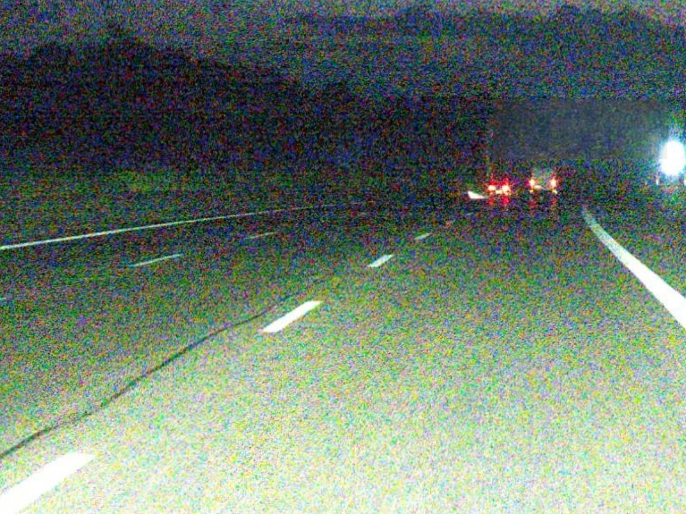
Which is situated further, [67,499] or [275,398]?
[275,398]

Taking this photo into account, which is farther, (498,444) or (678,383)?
(678,383)

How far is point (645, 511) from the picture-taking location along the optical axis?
13484 millimetres

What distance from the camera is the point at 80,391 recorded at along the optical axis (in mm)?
20389

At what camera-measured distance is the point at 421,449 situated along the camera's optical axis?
54.1 feet

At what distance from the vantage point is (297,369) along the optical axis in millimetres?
22572

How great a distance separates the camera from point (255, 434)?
1714cm

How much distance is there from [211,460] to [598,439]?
2346mm

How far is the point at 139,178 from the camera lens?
79.7 m

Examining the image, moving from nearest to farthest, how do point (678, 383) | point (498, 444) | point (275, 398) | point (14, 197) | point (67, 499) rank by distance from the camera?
point (67, 499) < point (498, 444) < point (275, 398) < point (678, 383) < point (14, 197)

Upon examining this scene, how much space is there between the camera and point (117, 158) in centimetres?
7871

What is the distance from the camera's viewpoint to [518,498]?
46.0 ft

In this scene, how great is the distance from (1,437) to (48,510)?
12.0 ft

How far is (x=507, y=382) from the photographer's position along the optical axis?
21.2 m

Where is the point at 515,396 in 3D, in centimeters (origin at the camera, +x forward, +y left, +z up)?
(1968, -111, -89)

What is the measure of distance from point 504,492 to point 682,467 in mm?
1477

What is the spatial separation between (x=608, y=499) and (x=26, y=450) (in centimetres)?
370

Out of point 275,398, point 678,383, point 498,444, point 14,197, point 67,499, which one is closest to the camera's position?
point 67,499

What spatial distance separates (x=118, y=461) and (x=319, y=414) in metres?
3.09

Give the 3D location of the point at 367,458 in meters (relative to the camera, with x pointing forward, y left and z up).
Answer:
(15.90, -0.13, -1.04)

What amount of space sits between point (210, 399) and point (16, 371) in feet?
10.9

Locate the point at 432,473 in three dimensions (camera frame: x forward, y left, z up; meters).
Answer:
(15.19, -0.44, -1.06)
